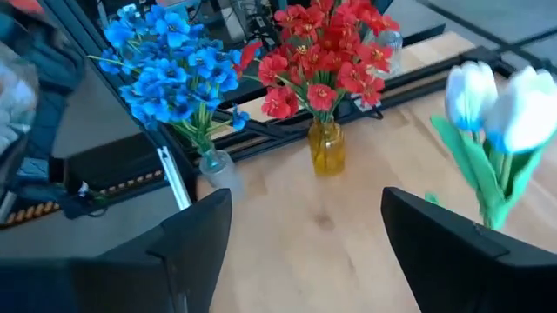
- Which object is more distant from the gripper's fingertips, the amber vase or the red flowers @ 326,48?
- The amber vase.
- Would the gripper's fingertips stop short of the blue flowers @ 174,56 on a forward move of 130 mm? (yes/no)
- Yes.
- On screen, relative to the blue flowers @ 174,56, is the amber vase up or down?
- Down.
